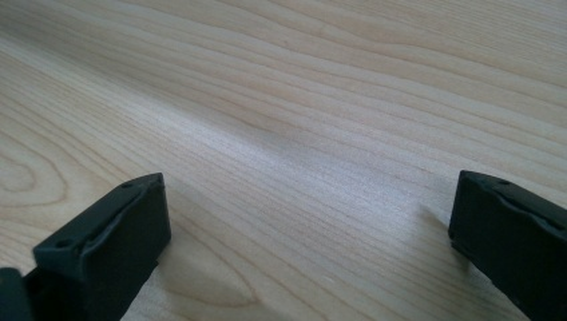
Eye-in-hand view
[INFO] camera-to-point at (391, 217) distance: 10.8 centimeters
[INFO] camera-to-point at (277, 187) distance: 11.3 centimeters
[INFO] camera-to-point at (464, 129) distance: 12.4 centimeters
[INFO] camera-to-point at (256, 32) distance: 15.1 centimeters
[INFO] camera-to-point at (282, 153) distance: 12.0 centimeters
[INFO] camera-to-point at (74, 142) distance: 12.3 centimeters
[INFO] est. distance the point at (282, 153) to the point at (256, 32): 7.2 centimeters
